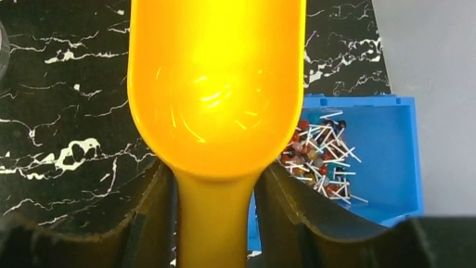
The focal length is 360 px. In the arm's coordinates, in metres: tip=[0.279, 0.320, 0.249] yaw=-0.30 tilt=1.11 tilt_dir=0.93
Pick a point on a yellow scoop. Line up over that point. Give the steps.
Yellow scoop: at (214, 69)
Spot straight below the gripper: (81, 157)
Error right in the picture ≈ -0.007 m (measured parallel to the ground, though from here the point appears right of the landing spot)
Error up in the picture ≈ 0.033 m
Picture right, in the arm's axes = (cos(yaw), sin(yaw)) = (cos(-0.30), sin(-0.30)) = (0.955, -0.296)
Picture up, in the arm's axes = (-sin(yaw), cos(yaw)) = (0.296, 0.955)
Move = error right × picture right + error up × picture up = -0.007 × (0.955, -0.296) + 0.033 × (0.296, 0.955) = (0.003, 0.034) m
Target = tip + move = (0.279, 0.320) + (0.003, 0.034) = (0.282, 0.354) m
Distance to move = √(0.003² + 0.034²) = 0.034 m
Lined up before the move (within 0.02 m)? 0.034 ≥ 0.02, so no
